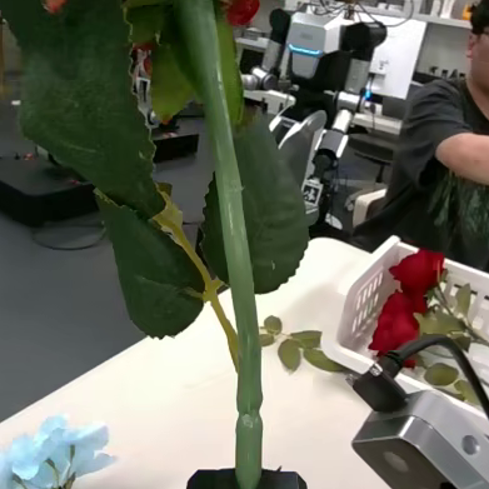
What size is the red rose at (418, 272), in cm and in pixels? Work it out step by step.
Physical size: about 8.5 cm
Edge pixels: (401, 284), (443, 257)
Apparent size = sqrt((443 - 401)^2 + (284 - 257)^2) = 50 px
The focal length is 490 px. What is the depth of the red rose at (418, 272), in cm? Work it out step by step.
Distance = focal length * physical size / apparent size = 490 * 8.5 / 50 = 83.3 cm
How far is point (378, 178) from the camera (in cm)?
374.4
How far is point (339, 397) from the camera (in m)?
0.64
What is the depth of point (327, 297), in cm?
87.0
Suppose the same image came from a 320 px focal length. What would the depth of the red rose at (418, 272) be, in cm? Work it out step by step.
Distance = focal length * physical size / apparent size = 320 * 8.5 / 50 = 54.4 cm
